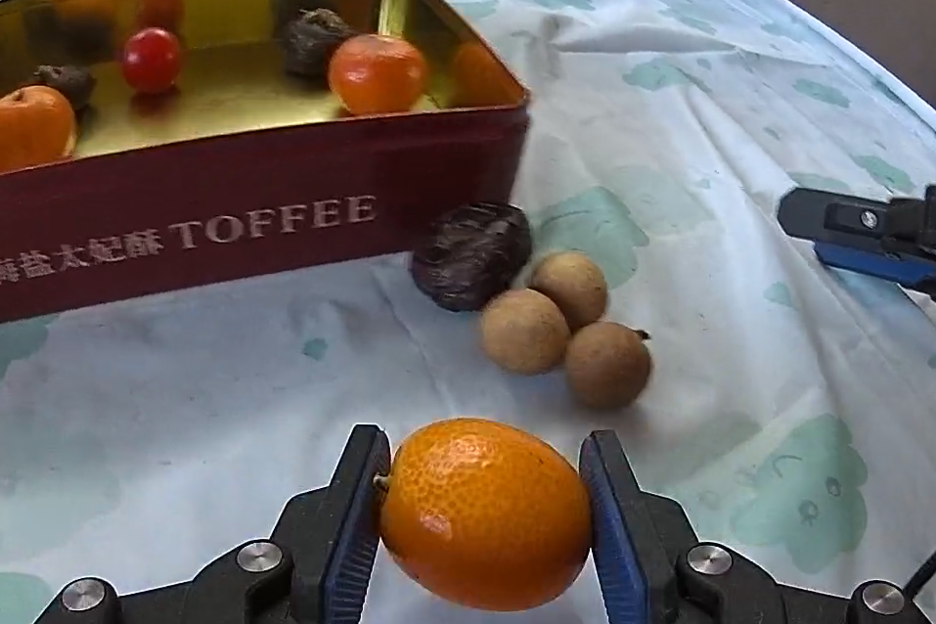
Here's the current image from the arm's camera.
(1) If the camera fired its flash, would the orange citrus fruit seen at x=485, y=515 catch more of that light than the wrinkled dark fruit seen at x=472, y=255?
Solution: yes
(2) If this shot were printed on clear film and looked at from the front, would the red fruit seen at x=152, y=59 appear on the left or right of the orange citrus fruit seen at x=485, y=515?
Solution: left
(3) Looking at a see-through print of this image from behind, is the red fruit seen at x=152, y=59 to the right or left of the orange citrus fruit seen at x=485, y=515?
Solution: right
